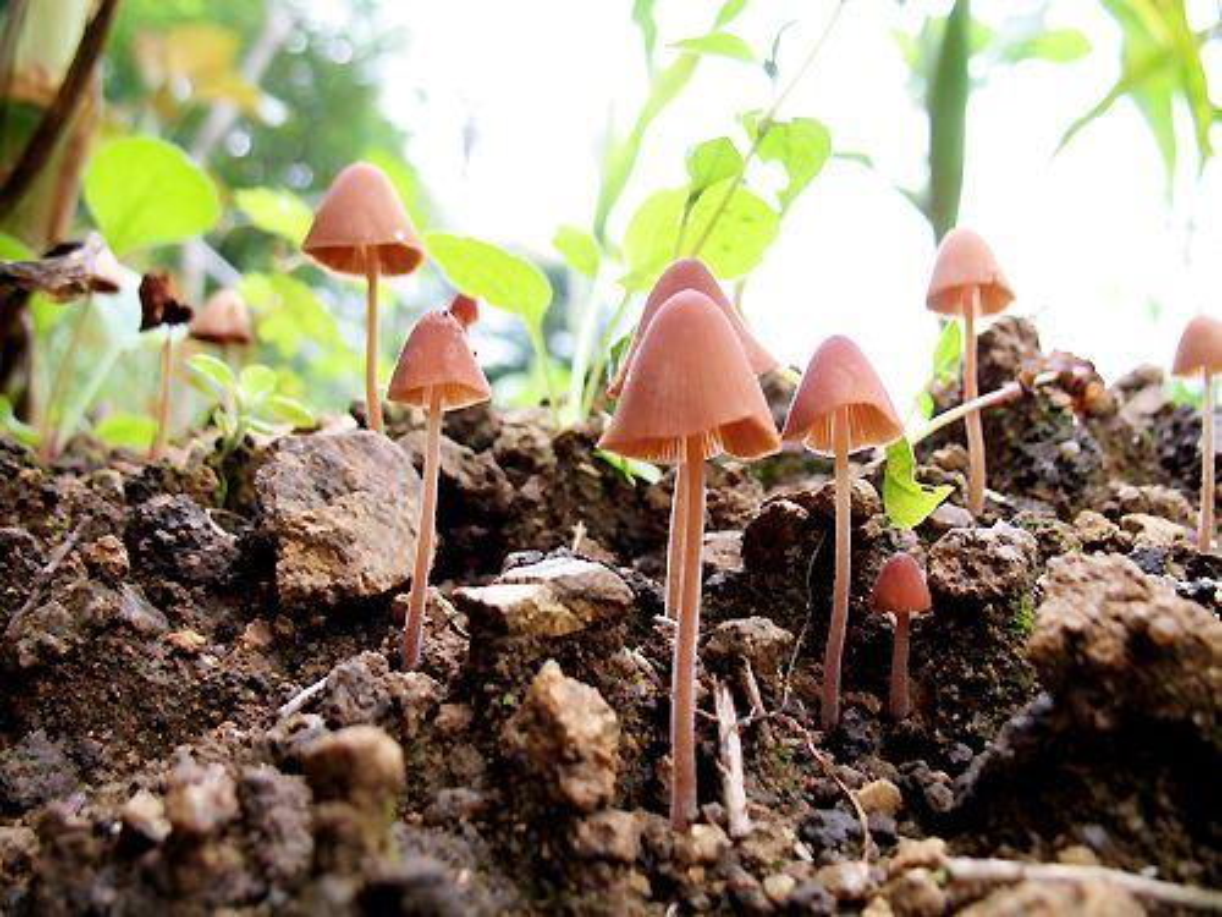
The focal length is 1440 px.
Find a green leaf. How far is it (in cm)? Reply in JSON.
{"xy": [147, 194], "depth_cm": 28.2}
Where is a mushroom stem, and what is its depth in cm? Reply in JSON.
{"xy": [685, 651], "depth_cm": 16.9}
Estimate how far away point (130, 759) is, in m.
0.181
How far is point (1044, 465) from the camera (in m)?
0.250
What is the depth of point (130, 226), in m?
0.286
